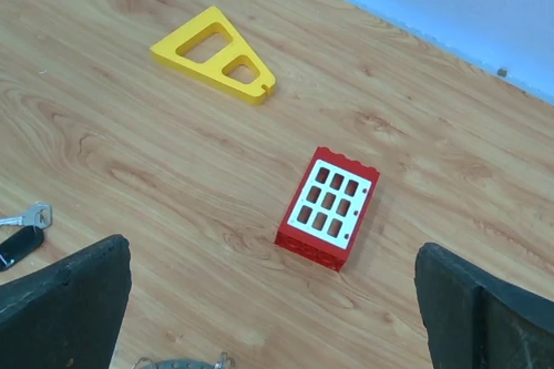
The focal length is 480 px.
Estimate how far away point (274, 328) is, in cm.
39.6
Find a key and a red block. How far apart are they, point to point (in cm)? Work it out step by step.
Key: at (36, 217), depth ≈ 41.0 cm
Red block: at (320, 226), depth ≈ 41.0 cm
Offset across the image ≈ 24.7 cm
Depth offset = 41.0 - 41.0 = 0.0 cm
Total distance = √(offset across the image² + depth offset²) = √(24.7² + 0.0²) = 24.7 cm
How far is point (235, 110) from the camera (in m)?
0.49
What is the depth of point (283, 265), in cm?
42.3
